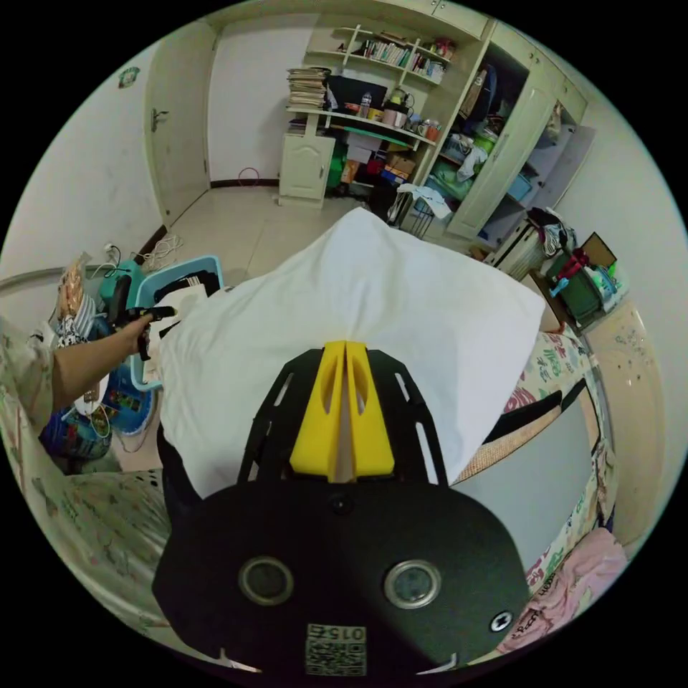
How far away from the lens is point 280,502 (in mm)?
44

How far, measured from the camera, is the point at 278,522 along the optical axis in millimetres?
40

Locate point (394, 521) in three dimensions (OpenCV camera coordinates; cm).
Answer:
(1.4, 4.4, 4.0)

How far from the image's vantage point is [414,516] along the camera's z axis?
0.133 ft

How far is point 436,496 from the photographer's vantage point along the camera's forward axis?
0.044 m

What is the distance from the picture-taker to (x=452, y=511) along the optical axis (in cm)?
4.0

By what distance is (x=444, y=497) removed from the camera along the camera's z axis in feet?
0.143

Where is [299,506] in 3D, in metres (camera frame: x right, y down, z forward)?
(-0.011, 0.041, 0.044)

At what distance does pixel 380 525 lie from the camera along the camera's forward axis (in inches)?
1.55

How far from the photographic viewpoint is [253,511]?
42 millimetres

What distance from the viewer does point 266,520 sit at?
0.040 m
